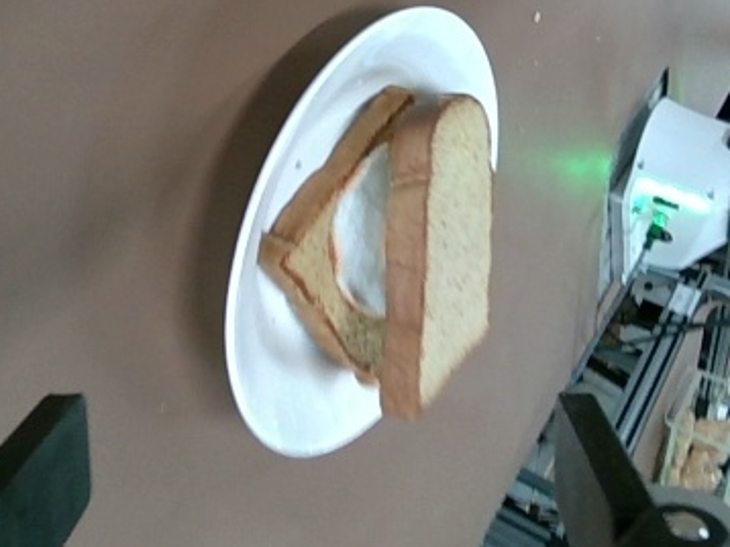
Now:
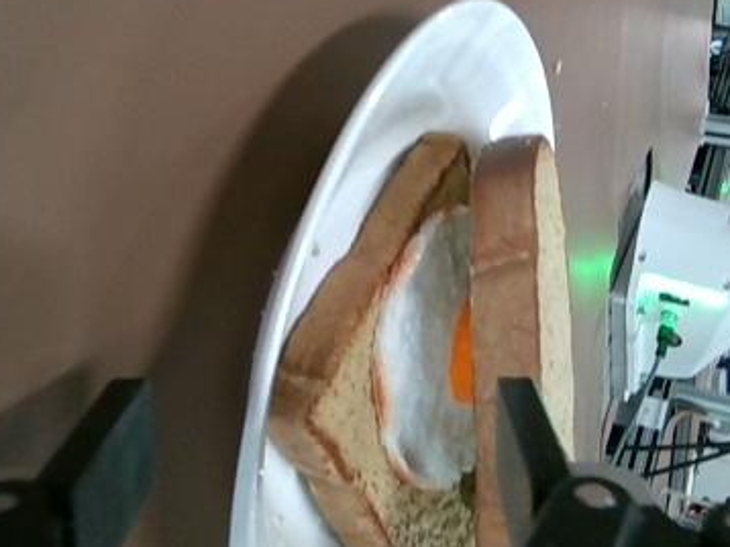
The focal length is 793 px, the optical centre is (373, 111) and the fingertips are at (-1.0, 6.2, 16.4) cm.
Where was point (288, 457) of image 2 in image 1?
[275, 284]
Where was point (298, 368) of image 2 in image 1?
[280, 235]
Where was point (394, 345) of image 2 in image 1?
[344, 225]
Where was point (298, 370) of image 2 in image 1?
[280, 236]
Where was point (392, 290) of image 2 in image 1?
[345, 192]
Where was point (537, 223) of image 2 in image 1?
[433, 158]
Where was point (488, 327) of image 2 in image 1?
[396, 219]
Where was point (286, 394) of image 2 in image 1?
[270, 249]
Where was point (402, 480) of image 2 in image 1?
[351, 307]
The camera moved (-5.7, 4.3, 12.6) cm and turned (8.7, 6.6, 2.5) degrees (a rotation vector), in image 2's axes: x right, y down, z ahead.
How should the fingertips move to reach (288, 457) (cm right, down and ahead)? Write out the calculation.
In image 1: (275, 284)
Lens distortion: small
With the camera's turn undone = (275, 284) rotated by (-8.7, -6.6, -2.5) degrees = (184, 427)
Shift in x = 184 - 288 = -104 px
Pixels from centre = 184 - 373 = -189 px
Depth = (focal length * move right - pixels from centre * move ahead) / shift = (793 * (-5.7) - (-189) * 12.6) / (-104) = (-4520.1 - (-2381.4)) / (-104) = -2138.7 / (-104) = 20.6 cm
Right of the camera = (x - centre x) * depth / focal length = (288 - 373) * 20.6 / 793 = -2.2 cm
Down from the camera = (y - centre y) * depth / focal length = (457 - 111) * 20.6 / 793 = 9.0 cm
From the fingertips = (right, down, depth) - fingertips = (-2.2, 9.0, 20.6) - (-1.0, 6.2, 16.4) = (-1.2, 2.8, 4.2) cm
Is that point where the fingertips would close? no
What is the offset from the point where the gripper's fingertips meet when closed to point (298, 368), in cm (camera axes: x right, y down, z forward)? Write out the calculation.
In image 1: (280, 235)
Lens distortion: small
With the camera's turn undone = (280, 235) rotated by (-8.7, -6.6, -2.5) degrees = (189, 373)
Shift in x = 189 - 298 = -109 px
Pixels from centre = 189 - 373 = -184 px
Depth = (focal length * move right - pixels from centre * move ahead) / shift = (793 * (-5.7) - (-184) * 12.6) / (-109) = (-4520.1 - (-2318.4)) / (-109) = -2201.7 / (-109) = 20.2 cm
Right of the camera = (x - centre x) * depth / focal length = (298 - 373) * 20.2 / 793 = -1.9 cm
Down from the camera = (y - centre y) * depth / focal length = (368 - 111) * 20.2 / 793 = 6.5 cm
From the fingertips = (right, down, depth) - fingertips = (-1.9, 6.5, 20.2) - (-1.0, 6.2, 16.4) = (-0.9, 0.3, 3.8) cm
Is that point where the fingertips would close? no
